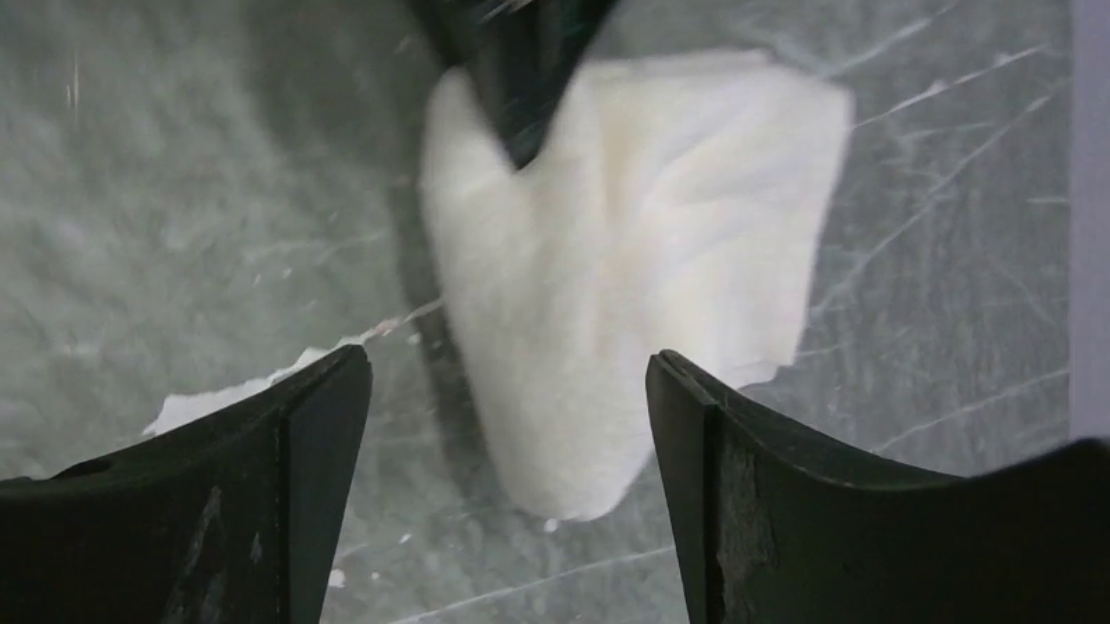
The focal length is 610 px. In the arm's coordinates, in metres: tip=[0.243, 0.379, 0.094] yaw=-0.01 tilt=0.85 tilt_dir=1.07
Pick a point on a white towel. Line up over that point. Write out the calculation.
White towel: at (625, 252)
Where the gripper would land: (407, 307)
Error right in the image ~ 0.083 m
Error up in the image ~ 0.019 m
Image right, in the arm's axes = (cos(yaw), sin(yaw)) = (cos(-0.01), sin(-0.01)) = (1.000, -0.010)
Image up, in the arm's axes = (-sin(yaw), cos(yaw)) = (0.010, 1.000)
Move = error right * image right + error up * image up = 0.083 * (1.000, -0.010) + 0.019 * (0.010, 1.000) = (0.083, 0.018) m
New position = tip + move = (0.243, 0.379) + (0.083, 0.018) = (0.326, 0.397) m
Length of the move = sqrt(0.083**2 + 0.018**2) = 0.085 m
Already lined up (within 0.02 m)? 0.085 >= 0.02, so no
